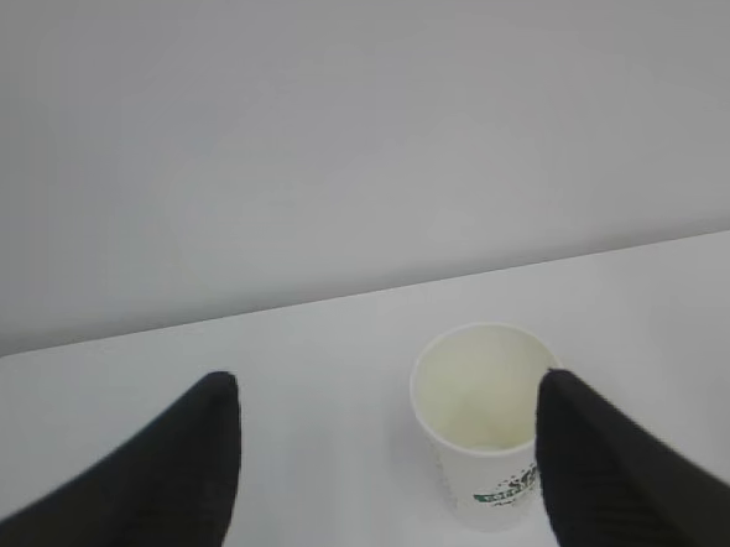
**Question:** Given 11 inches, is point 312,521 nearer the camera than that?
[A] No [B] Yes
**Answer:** [A]

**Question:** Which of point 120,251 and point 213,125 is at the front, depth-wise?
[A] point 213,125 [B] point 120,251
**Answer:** [A]

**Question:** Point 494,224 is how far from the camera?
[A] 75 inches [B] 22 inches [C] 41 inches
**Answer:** [B]

